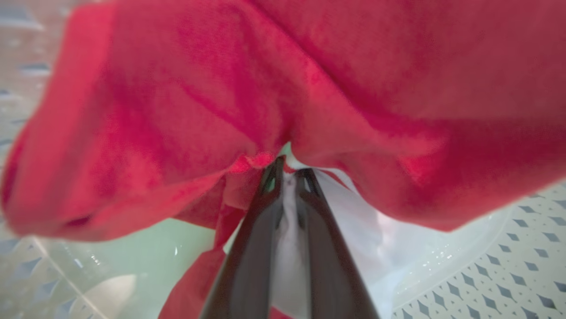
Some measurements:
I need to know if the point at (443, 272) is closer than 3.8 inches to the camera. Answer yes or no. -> No.
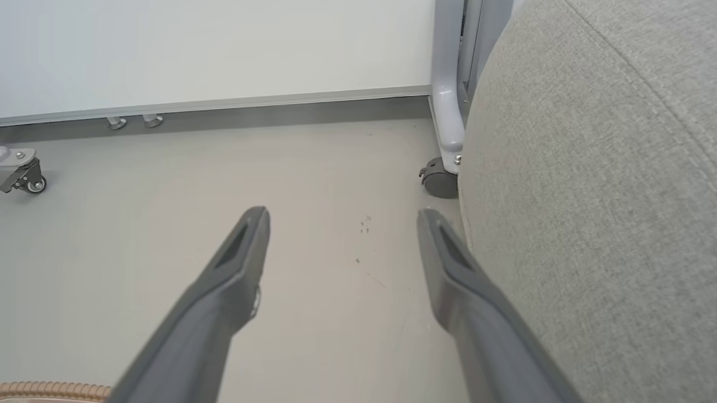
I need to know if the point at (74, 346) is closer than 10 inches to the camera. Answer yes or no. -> No.
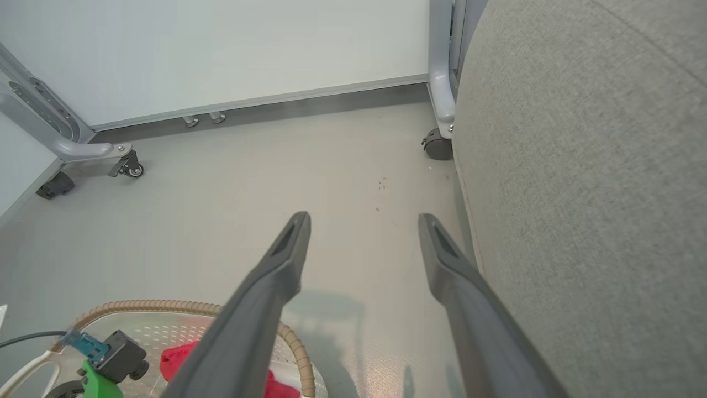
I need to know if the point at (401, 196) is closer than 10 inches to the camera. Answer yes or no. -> No.
